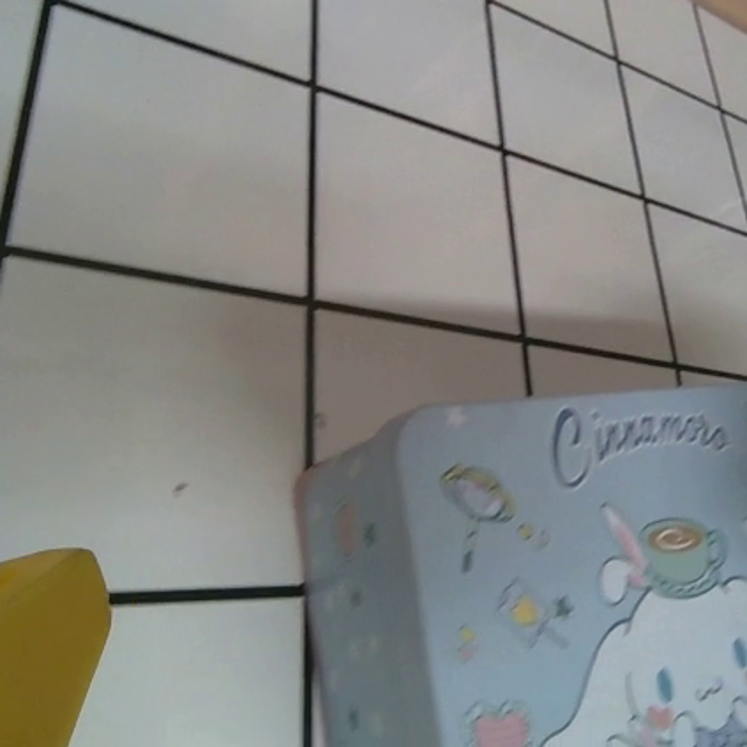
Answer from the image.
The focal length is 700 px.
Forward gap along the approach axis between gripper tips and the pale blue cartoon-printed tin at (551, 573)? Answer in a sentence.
Projected onto the approach axis, the distance from the fingertips to the pale blue cartoon-printed tin at (551, 573) comes to 65 mm.

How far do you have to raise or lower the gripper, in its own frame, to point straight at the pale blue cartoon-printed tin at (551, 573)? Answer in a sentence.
The gripper's vertical error to the pale blue cartoon-printed tin at (551, 573), expressed in its own frame, is 65 mm down.

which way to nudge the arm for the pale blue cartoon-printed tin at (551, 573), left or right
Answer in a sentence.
In the photo, the pale blue cartoon-printed tin at (551, 573) is found to the right of the gripper.

